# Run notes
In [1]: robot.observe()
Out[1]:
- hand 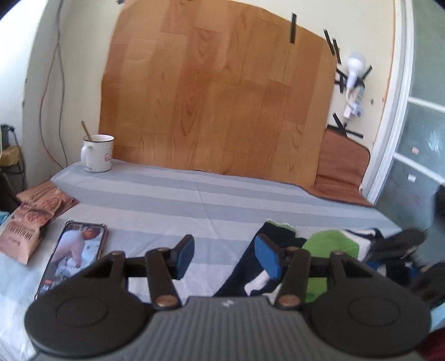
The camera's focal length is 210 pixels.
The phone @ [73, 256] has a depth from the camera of 21.3 cm.
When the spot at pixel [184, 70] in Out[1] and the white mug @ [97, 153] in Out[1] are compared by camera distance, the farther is the spot at pixel [184, 70] in Out[1].
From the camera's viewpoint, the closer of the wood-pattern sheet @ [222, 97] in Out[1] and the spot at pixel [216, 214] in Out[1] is the spot at pixel [216, 214] in Out[1].
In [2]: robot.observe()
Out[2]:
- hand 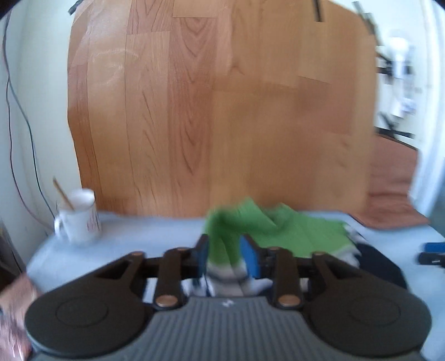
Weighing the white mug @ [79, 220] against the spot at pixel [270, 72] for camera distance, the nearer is the white mug @ [79, 220].
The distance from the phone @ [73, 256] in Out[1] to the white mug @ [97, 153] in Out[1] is 31.6 cm.
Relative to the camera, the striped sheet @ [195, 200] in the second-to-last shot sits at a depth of 44.5 cm.
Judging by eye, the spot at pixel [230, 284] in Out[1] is 24.9 cm from the camera.
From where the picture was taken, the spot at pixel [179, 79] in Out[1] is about 52.7 cm away.
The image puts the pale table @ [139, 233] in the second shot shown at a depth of 37.7 cm.
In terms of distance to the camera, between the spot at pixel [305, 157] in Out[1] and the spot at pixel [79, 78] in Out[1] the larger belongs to the spot at pixel [305, 157] in Out[1].
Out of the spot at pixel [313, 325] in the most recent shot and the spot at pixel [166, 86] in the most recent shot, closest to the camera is the spot at pixel [313, 325] in the most recent shot.
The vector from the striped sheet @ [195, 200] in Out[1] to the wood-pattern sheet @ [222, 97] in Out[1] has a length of 32.6 cm.
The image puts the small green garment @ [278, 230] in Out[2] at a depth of 38.6 cm.
